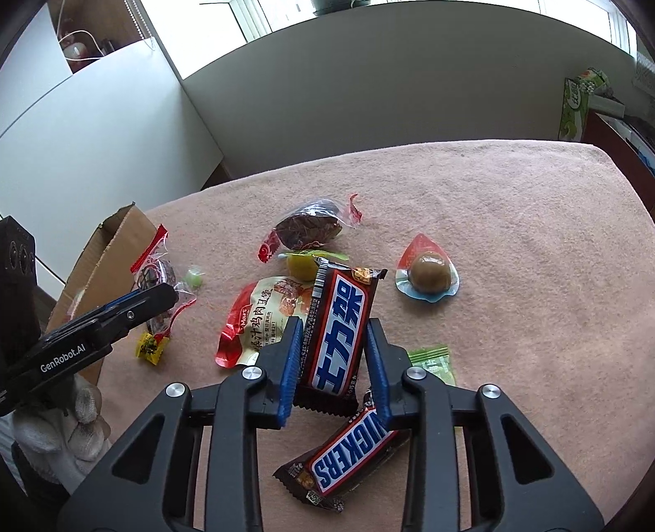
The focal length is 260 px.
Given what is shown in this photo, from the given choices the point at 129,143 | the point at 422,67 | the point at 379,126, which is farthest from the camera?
the point at 379,126

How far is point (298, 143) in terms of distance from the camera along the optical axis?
0.69 meters

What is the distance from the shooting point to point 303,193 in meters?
0.25

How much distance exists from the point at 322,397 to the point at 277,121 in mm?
723

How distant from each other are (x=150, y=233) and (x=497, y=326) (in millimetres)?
391

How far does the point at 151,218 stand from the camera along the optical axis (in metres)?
0.35

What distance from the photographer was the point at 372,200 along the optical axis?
0.689 feet

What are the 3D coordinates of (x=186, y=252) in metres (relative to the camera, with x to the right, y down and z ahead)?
(-0.160, -0.015, 0.258)

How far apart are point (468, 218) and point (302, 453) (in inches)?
7.53

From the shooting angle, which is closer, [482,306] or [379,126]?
[482,306]

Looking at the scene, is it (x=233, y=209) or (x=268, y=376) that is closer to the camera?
(x=268, y=376)

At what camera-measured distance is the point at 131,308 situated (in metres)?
0.12

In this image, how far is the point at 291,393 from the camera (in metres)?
0.08

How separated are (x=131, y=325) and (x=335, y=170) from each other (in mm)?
230

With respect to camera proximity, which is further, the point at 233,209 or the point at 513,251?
the point at 233,209

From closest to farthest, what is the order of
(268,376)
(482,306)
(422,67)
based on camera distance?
(268,376), (482,306), (422,67)

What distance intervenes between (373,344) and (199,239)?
239 mm

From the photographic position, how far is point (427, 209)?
0.610 ft

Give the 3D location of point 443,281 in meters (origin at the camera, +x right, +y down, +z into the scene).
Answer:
(0.067, 0.009, 0.137)

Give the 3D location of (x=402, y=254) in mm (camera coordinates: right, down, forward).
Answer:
(52, -8, 171)

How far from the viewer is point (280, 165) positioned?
0.76 metres

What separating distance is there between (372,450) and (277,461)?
6.0 centimetres

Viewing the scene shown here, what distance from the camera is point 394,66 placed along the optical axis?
460 millimetres
